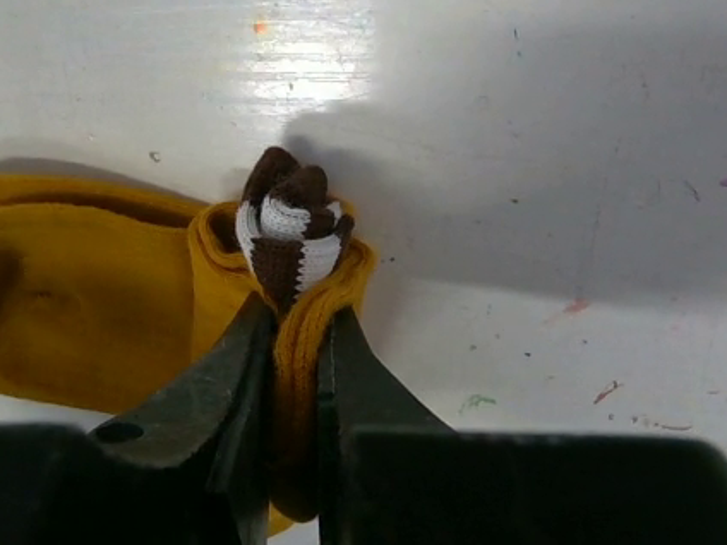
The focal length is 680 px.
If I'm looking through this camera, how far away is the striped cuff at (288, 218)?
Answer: Approx. 12.7cm
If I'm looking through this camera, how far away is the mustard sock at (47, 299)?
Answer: Approx. 17.8cm
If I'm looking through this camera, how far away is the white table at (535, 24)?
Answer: Approx. 12.2cm
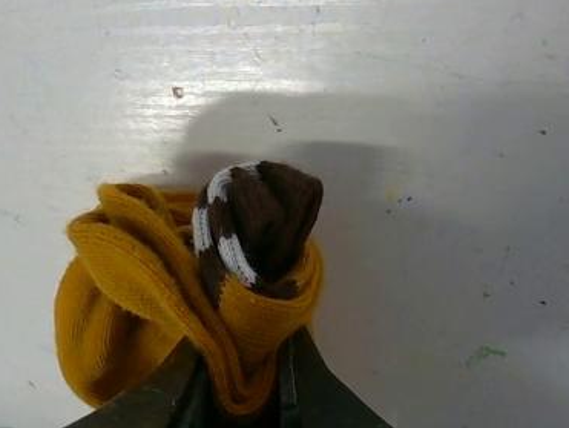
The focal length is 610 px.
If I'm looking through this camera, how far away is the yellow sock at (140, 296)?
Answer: Approx. 13.7cm
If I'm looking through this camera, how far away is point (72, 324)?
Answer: Approx. 17.0cm
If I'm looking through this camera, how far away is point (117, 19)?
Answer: Approx. 14.5cm
